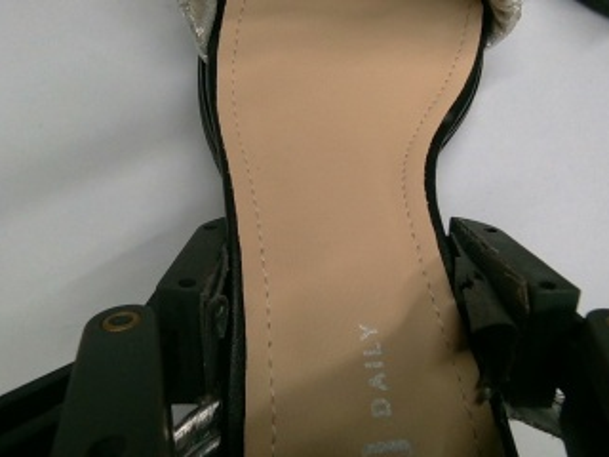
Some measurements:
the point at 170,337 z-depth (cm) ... 6.9
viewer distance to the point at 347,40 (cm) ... 10.9
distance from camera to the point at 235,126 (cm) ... 9.4
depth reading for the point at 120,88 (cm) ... 12.0
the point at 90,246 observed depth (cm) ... 11.0
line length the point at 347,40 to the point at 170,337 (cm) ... 8.6
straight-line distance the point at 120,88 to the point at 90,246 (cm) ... 4.7
